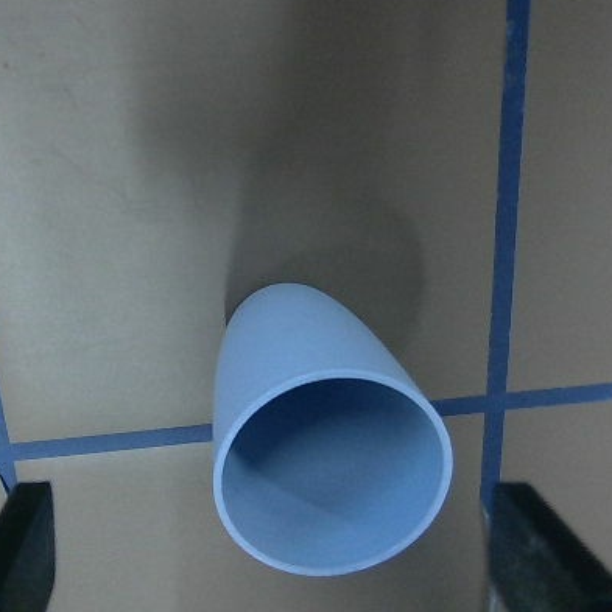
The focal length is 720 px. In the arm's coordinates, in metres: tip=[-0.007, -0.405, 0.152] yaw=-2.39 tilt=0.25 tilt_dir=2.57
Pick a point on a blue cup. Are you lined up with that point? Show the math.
Blue cup: at (334, 452)
Going straight down, the gripper lands at: (215, 246)
Gap right in the image: about 0.040 m
Gap up in the image: about -0.060 m
Image right, in the arm's axes = (cos(yaw), sin(yaw)) = (cos(-2.39), sin(-2.39)) = (-0.731, -0.683)
Image up, in the arm's axes = (-sin(yaw), cos(yaw)) = (0.683, -0.731)
Move = gap right * image right + gap up * image up = 0.040 * (-0.731, -0.683) + (-0.060) * (0.683, -0.731) = (-0.070, 0.017) m
New position = tip + move = (-0.007, -0.405) + (-0.070, 0.017) = (-0.077, -0.388) m
Length of the move = sqrt((-0.070)^2 + 0.017^2) = 0.072 m
Lined up (within 0.02 m)? 0.072 >= 0.02, so no
